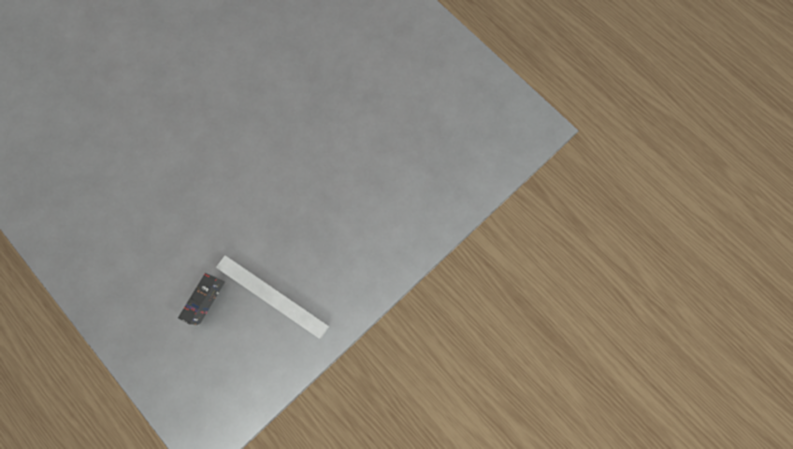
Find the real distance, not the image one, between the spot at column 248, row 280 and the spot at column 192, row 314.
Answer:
~103 mm.
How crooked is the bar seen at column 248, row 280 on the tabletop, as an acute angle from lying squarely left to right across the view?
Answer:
~33°.
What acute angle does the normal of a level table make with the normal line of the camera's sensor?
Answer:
~14°.
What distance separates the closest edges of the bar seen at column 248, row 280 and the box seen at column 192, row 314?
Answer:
~13 mm.
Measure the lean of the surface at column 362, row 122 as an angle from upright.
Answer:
~90°.
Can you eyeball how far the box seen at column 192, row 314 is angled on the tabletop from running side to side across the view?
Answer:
~64°.
